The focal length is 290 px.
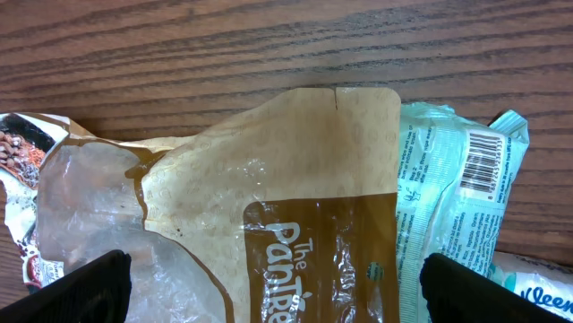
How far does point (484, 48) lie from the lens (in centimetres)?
13.5

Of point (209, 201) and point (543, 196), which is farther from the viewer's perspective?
point (543, 196)

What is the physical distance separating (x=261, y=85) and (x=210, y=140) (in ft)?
0.169

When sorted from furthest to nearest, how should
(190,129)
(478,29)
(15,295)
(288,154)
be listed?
(15,295)
(190,129)
(478,29)
(288,154)

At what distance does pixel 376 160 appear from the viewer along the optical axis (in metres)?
0.119

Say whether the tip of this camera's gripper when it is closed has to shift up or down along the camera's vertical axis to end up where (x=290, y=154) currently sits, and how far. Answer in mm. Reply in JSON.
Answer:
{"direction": "up", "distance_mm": 37}

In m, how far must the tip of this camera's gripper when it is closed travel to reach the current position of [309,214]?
0.025

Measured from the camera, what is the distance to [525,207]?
14.2cm

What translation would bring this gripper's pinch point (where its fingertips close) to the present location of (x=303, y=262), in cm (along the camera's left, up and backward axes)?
(-0.8, -0.6, -2.2)

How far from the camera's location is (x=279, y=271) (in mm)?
116

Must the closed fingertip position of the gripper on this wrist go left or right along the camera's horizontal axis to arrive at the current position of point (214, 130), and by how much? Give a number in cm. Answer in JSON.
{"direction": "left", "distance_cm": 2.8}

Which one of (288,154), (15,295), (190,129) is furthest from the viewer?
(15,295)

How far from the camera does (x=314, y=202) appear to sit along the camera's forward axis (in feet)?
0.373

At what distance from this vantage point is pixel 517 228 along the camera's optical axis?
0.144 metres

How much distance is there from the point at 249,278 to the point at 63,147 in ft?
0.389

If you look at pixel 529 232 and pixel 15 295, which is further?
pixel 15 295

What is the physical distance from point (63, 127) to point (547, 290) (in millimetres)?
242

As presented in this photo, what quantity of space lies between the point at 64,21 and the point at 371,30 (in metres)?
0.171

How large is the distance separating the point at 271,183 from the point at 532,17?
0.139 metres

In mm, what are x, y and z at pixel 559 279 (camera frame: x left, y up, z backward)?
(-118, -51, -124)

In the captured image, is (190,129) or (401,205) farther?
(190,129)

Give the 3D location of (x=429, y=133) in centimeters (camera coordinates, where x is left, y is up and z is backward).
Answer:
(-6.1, 1.1, -12.2)

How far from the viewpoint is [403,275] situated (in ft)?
0.423

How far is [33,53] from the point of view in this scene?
172 millimetres

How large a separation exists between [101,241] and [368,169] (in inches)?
5.30

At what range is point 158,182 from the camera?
12.0cm

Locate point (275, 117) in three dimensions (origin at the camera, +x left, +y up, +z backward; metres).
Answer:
(0.003, 0.017, -0.115)
